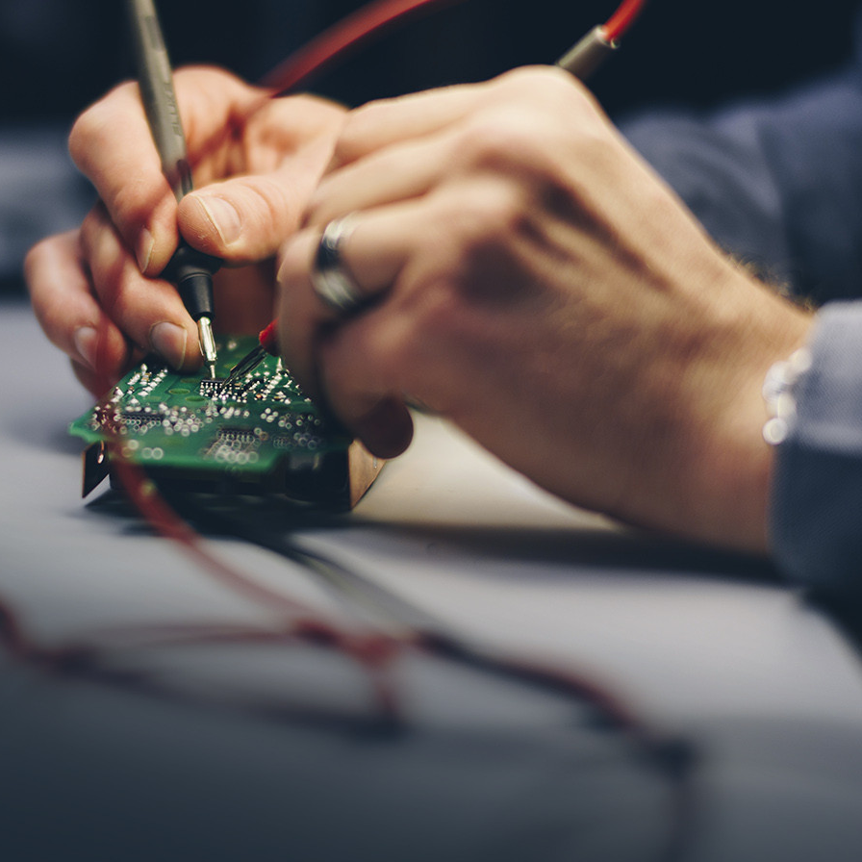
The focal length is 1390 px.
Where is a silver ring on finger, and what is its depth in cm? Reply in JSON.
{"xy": [335, 271], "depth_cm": 32.4}
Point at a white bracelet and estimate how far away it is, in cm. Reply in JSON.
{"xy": [783, 394], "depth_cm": 31.1}
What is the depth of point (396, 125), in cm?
34.7
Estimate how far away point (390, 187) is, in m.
0.330
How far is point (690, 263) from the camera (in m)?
0.328
